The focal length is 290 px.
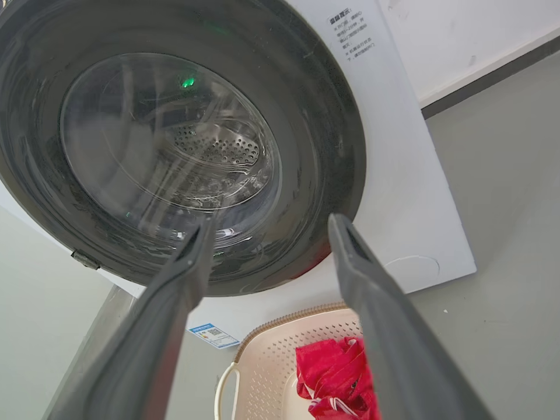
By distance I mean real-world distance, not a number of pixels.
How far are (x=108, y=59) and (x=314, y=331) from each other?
1.779 ft

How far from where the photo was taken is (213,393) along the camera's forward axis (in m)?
0.726

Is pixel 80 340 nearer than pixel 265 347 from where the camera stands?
No

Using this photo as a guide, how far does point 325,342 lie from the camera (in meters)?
0.524

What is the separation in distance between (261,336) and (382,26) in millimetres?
546

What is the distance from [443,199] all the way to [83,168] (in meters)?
0.543

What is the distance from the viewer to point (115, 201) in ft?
1.528

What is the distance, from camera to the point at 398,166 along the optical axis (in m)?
0.397

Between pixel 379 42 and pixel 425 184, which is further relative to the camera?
pixel 425 184

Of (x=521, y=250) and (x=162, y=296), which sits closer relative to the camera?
(x=162, y=296)

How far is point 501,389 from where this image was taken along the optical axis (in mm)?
434

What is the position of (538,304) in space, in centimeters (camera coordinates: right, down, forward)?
(42.8, 15.7, 48.0)

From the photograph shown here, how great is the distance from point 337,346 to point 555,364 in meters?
0.317

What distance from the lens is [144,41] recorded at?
283 mm

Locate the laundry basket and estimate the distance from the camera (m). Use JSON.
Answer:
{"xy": [270, 361], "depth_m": 0.602}

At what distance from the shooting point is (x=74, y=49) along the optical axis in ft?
0.954

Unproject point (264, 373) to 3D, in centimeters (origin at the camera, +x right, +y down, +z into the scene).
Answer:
(-3.2, 33.7, 59.1)

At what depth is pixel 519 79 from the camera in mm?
869
